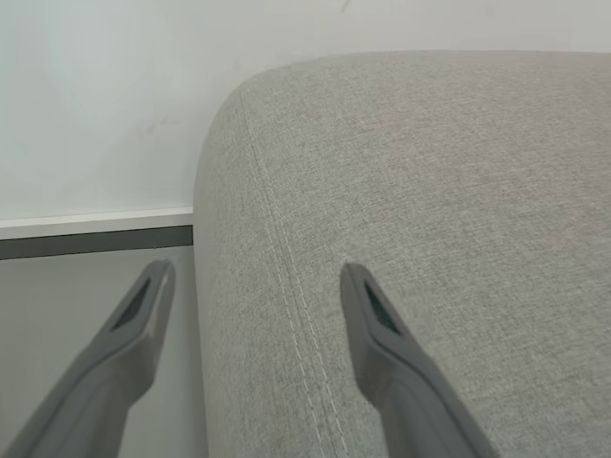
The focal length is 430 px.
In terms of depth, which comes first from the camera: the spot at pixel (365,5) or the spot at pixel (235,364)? The nearer one is the spot at pixel (235,364).
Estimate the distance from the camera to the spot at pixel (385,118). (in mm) It's about 265 mm away.
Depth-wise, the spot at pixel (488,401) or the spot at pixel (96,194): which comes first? It looks like the spot at pixel (488,401) is nearer.
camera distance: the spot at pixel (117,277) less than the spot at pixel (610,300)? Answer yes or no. No
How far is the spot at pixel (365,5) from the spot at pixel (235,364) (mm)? About 436 mm, straight-line.
